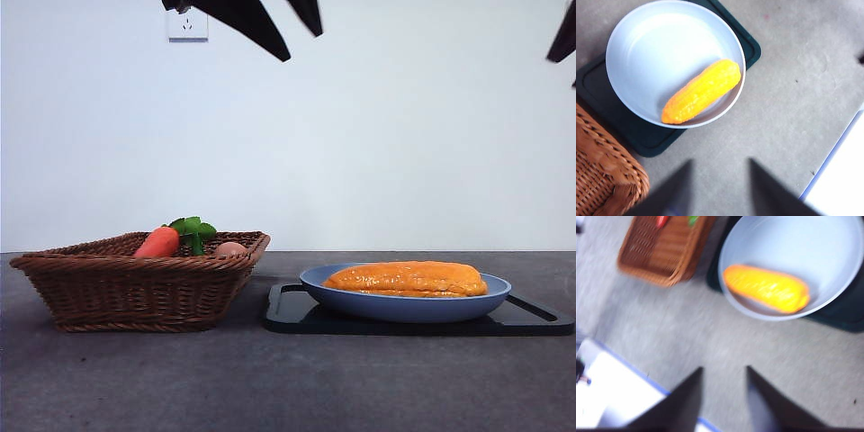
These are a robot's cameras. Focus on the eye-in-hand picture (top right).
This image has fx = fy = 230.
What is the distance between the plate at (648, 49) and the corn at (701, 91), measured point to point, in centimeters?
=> ~11.8 centimeters
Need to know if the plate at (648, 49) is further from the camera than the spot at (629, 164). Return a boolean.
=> true
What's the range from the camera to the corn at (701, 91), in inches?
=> ~12.5 inches
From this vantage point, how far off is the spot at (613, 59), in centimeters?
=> ~32.2 centimeters
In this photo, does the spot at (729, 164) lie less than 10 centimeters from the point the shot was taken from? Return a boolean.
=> false
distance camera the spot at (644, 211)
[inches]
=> ~2.9 inches
